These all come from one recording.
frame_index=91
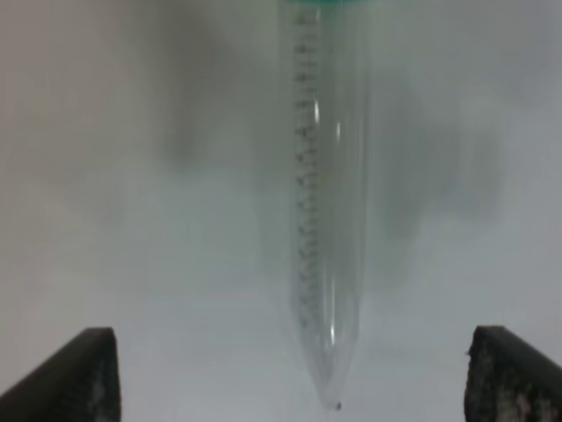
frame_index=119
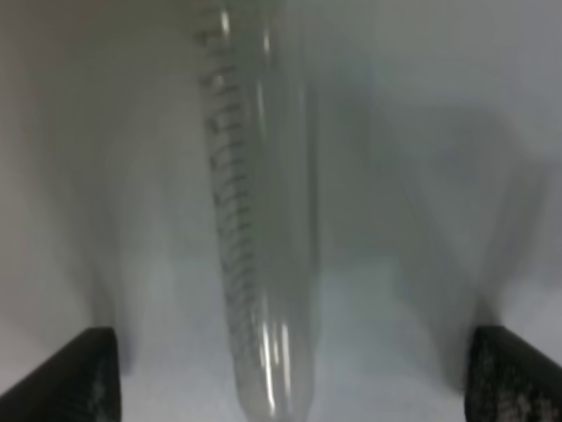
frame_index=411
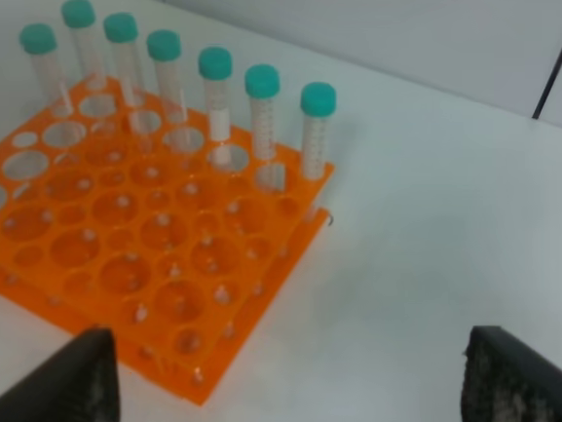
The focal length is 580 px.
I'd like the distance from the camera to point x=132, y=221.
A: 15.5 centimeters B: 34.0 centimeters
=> B
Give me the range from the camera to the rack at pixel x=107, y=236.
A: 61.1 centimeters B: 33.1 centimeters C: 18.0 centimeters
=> B
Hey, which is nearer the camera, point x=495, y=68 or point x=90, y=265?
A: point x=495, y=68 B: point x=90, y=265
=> B
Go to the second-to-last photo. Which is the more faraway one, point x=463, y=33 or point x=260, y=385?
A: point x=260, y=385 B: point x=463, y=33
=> A
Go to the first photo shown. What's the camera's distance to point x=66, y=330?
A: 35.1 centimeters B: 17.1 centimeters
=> B
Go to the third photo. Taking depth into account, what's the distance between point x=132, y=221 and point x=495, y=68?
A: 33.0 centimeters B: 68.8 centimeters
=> A
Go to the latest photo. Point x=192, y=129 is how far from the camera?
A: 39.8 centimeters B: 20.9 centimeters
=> A
